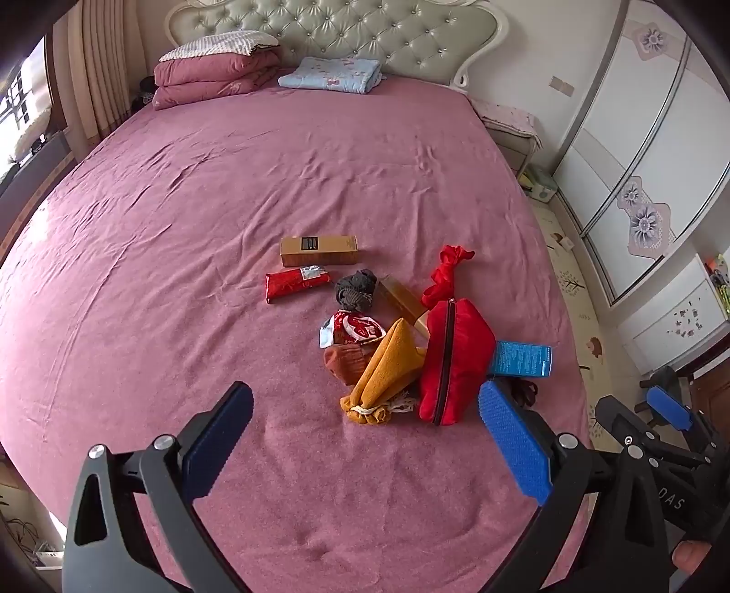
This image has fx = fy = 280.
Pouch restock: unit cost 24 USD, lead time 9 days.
**Question:** I need to know: is the mustard cloth at x=388, y=374 over 10cm from the camera?
**Answer:** Yep

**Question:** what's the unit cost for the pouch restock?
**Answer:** The unit cost is 24 USD.

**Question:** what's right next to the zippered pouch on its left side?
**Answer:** The mustard cloth bundle is next to it on the left.

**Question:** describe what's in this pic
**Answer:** Two gripper arms reach over a bed with a pink sheet, where small boxes, snack wrappers, pouches and bundled cloth items are scattered in the middle.

**Question:** Does the surface at x=313, y=115 or the red-and-white snack wrapper at x=358, y=328 sit farther from the camera? Reply in plain English.
**Answer:** Measured from the camera, the farther of the surface at x=313, y=115 and the red-and-white snack wrapper at x=358, y=328 is the surface at x=313, y=115.

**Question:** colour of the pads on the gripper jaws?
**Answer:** blue

